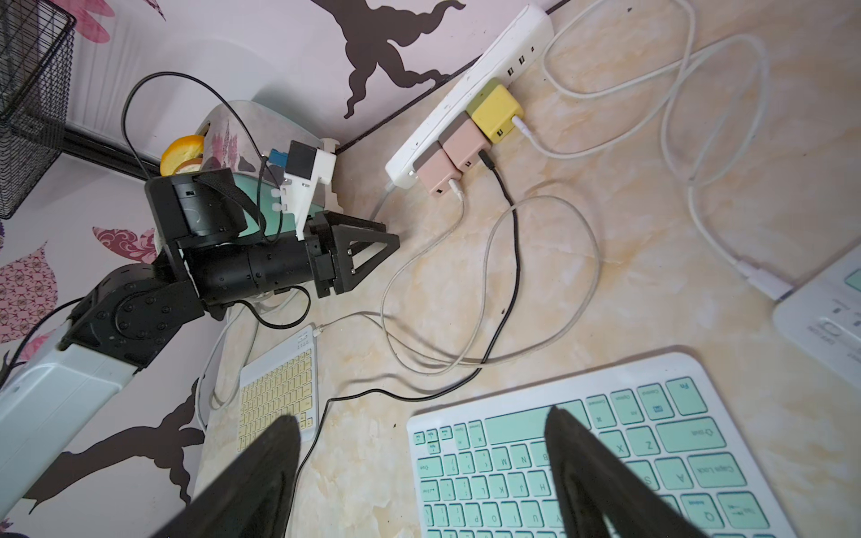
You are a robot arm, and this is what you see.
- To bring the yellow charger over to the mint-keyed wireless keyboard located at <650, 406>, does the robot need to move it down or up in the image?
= down
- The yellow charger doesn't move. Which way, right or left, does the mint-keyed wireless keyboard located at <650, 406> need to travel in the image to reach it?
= left
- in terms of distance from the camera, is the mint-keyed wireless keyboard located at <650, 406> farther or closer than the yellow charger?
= closer
